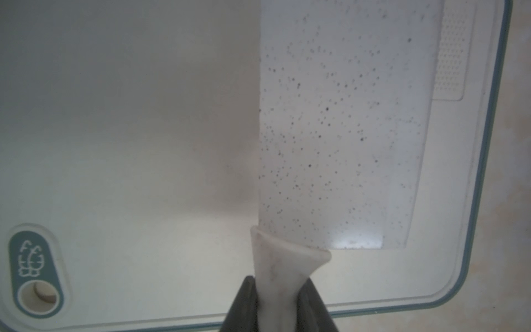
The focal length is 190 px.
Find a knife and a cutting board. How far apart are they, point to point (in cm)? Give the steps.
Knife: pixel (331, 129), depth ≈ 8.0 cm
Cutting board: pixel (115, 144), depth ≈ 13.1 cm
Difference across the image ≈ 13.5 cm
Depth difference = 13.1 - 8.0 = 5.1 cm
Straight-line distance = sqrt(difference across the image^2 + depth difference^2) = sqrt(13.5^2 + 5.1^2) = 14.4 cm
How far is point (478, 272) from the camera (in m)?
0.19
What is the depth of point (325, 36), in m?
0.07
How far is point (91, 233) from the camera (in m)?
0.14
